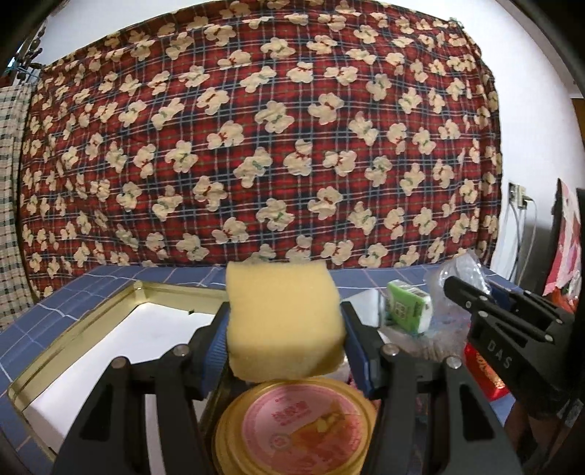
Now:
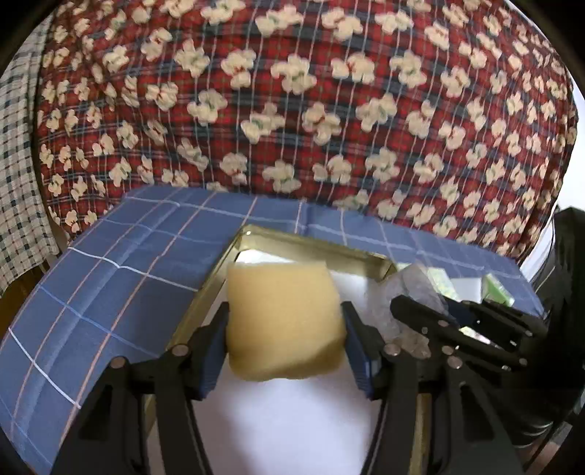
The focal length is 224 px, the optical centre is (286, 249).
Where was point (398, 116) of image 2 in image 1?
[274, 164]
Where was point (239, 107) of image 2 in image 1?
[149, 193]
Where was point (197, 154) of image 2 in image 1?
[129, 236]
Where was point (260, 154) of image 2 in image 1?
[171, 229]
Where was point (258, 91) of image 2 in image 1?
[159, 177]
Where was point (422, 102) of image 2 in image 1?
[295, 142]
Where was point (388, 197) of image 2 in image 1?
[293, 245]
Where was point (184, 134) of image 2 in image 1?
[117, 220]
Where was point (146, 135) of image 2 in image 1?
[96, 223]
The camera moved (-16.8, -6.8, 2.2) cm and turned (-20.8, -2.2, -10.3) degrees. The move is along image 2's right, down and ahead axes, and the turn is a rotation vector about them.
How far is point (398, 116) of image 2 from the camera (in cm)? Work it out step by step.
Same point in image 1: (274, 164)
Lens distortion: too large to triangulate
Depth: about 31.5 cm
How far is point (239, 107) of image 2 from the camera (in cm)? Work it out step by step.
Same point in image 1: (149, 193)
Lens distortion: too large to triangulate
Depth: about 32.8 cm
